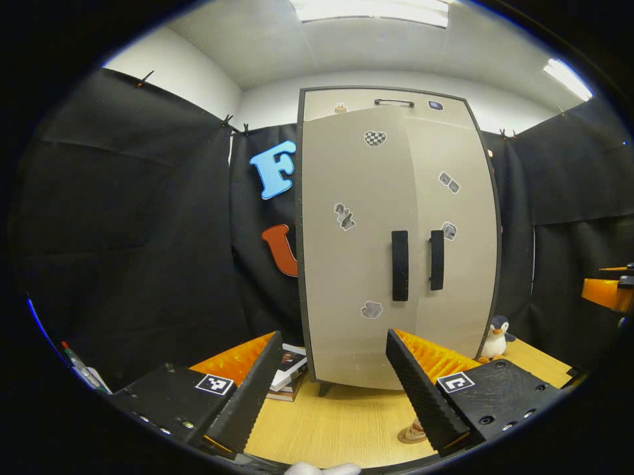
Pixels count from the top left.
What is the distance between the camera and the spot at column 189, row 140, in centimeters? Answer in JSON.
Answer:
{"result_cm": 74.2}
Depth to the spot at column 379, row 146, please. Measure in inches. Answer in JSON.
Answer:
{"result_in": 14.7}
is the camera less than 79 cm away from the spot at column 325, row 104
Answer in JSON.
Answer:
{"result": true}
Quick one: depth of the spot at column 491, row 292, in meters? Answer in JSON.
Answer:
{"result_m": 0.388}
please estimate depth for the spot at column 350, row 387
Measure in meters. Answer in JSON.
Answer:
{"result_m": 0.549}
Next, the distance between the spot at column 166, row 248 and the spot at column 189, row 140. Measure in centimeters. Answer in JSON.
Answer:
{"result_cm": 53.8}
